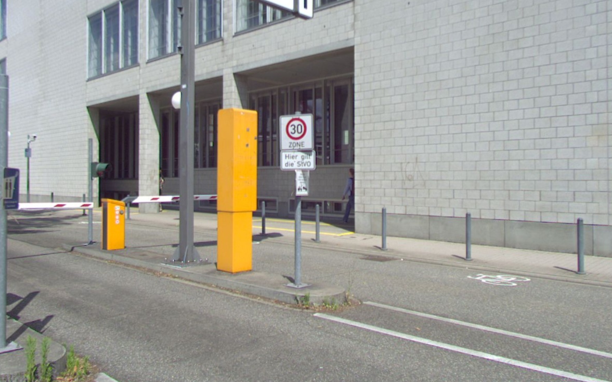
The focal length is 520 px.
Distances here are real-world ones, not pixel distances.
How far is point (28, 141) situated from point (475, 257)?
27.3 metres

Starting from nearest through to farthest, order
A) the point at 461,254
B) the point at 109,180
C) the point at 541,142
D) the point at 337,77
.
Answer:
the point at 461,254 < the point at 541,142 < the point at 337,77 < the point at 109,180

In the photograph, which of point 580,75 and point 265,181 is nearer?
point 580,75

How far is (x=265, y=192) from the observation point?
63.6ft

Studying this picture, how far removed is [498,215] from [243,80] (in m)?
9.39

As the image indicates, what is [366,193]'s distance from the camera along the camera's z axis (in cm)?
1315

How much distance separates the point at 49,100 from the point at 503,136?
2397cm

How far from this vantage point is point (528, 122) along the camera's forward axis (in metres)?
10.5

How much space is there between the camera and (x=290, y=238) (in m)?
11.8

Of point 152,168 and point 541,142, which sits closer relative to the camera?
point 541,142

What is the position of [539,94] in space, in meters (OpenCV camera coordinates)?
(4.57, -1.84, 10.40)

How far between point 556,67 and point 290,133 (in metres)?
6.54

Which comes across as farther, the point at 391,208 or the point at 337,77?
the point at 337,77

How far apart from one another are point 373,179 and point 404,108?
1.84m

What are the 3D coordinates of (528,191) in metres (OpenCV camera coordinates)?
(4.39, 0.00, 10.59)

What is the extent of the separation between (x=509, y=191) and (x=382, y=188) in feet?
10.00

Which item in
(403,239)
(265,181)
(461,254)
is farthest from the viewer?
(265,181)

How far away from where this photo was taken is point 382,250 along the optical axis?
1023 centimetres

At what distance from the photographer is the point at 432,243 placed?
36.2 feet

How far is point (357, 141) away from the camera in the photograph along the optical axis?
28.7 meters

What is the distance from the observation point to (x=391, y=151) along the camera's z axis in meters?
12.7

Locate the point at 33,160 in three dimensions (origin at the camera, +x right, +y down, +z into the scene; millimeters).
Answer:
(-15379, -1647, 28287)

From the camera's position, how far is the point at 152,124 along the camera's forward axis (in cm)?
2045
